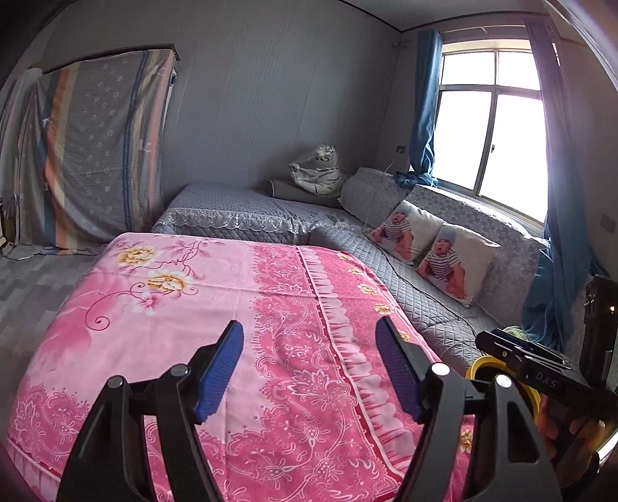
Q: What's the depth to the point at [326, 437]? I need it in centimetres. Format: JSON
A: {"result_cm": 22.3}
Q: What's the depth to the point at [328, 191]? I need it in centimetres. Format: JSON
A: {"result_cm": 223.9}
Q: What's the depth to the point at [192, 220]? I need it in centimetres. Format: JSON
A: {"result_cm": 124.5}
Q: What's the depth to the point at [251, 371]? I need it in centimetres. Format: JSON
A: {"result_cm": 29.7}
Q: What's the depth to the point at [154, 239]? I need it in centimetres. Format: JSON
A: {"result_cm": 54.1}
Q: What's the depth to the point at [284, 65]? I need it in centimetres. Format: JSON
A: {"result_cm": 173.0}
